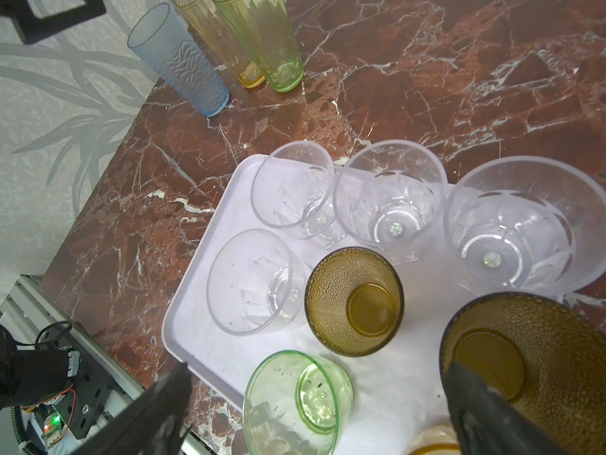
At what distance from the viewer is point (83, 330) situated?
1.408 feet

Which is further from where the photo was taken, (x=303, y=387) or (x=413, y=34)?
(x=413, y=34)

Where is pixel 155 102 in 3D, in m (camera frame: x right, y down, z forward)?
(-0.334, -0.266, 0.603)

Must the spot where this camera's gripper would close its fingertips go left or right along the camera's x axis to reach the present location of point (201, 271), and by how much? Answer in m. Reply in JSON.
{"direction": "left", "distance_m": 0.143}

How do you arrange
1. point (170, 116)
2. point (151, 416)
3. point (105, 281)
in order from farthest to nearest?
point (170, 116)
point (105, 281)
point (151, 416)

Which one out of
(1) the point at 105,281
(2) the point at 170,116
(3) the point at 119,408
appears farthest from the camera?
(2) the point at 170,116

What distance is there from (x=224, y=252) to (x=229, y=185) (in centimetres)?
16.8

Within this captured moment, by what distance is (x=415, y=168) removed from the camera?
0.697 ft

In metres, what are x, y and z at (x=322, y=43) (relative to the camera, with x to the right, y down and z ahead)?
(0.034, -0.289, 0.431)

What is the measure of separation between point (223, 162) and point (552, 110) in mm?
422

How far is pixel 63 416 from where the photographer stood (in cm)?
36.8

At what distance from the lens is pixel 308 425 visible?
0.230 m

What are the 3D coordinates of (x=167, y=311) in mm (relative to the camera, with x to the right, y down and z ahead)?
(-177, 104, 346)

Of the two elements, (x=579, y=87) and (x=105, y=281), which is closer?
(x=579, y=87)

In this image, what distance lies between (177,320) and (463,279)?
1.122 feet

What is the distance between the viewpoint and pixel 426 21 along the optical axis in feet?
1.160

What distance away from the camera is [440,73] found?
0.315 meters

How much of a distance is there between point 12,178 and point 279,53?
590 mm

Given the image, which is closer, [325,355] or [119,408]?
[325,355]

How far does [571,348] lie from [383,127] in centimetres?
26.5

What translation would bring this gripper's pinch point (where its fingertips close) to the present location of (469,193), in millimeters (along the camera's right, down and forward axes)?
(117, -74, 86)

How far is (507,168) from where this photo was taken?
0.541 feet

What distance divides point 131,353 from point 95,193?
370mm

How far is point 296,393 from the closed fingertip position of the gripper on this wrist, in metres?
0.181

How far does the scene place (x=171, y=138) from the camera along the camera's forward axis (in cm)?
52.1

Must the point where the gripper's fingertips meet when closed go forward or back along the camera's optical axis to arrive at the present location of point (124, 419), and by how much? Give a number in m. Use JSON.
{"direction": "back", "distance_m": 0.024}

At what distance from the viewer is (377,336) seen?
236mm
